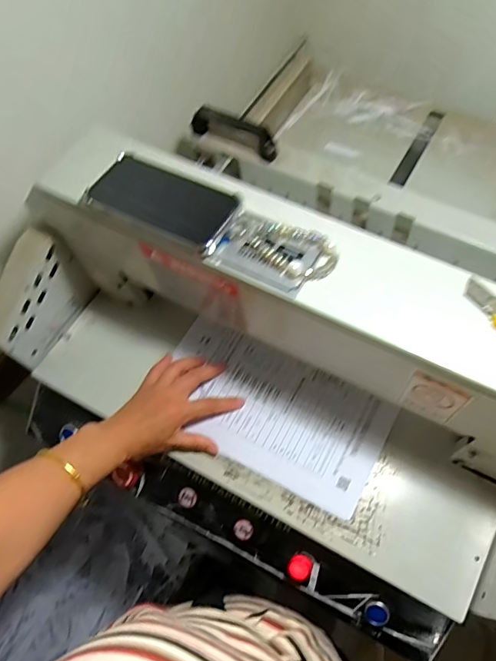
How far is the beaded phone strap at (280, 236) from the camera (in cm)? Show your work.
Opposite edges: (229, 234), (337, 264)
Physical size ≈ 10.5 cm
Apparent size = √((337 - 229)² + (264 - 234)²) = 112 px
Focal length ≈ 450 px
Depth = focal length × physical size / apparent size = 450 × 10.5 / 112 = 42.2 cm
